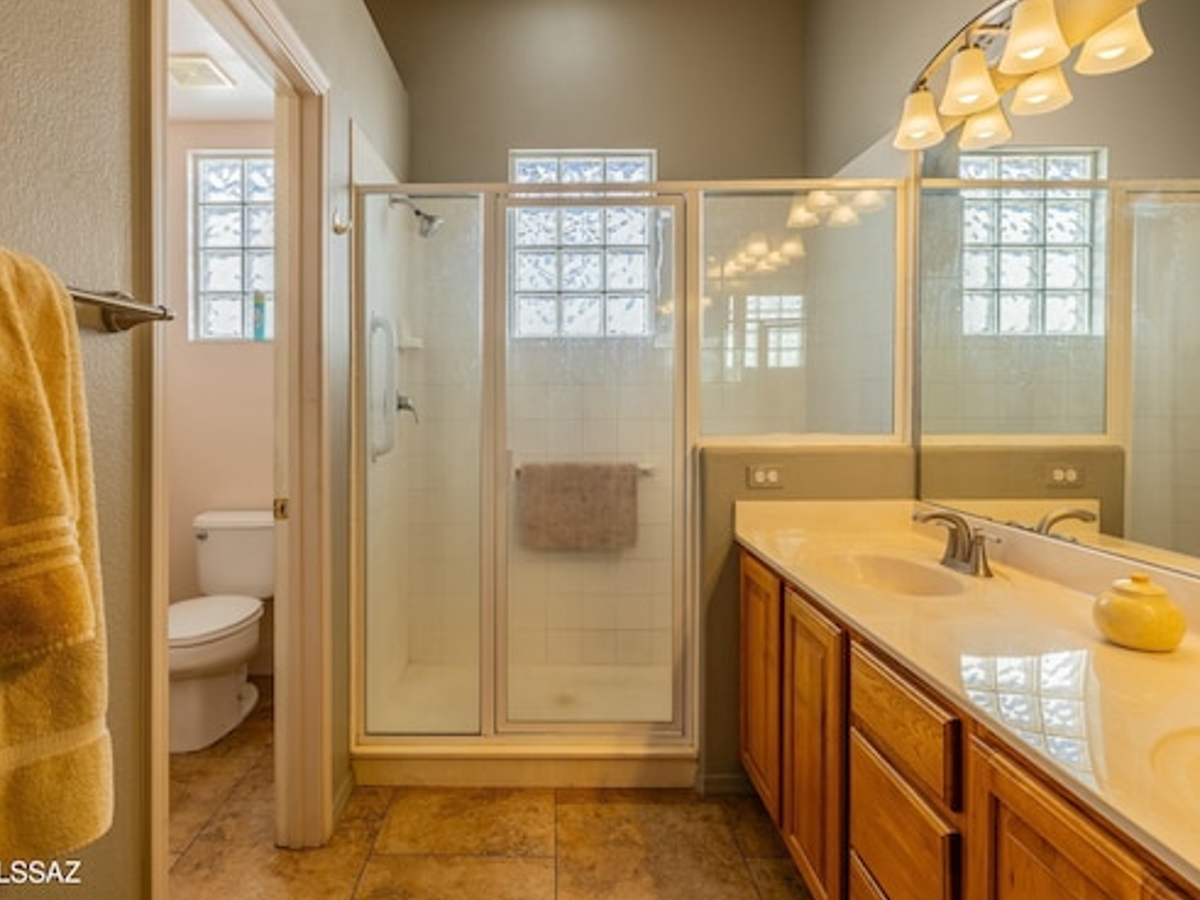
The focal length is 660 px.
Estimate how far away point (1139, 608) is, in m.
1.050
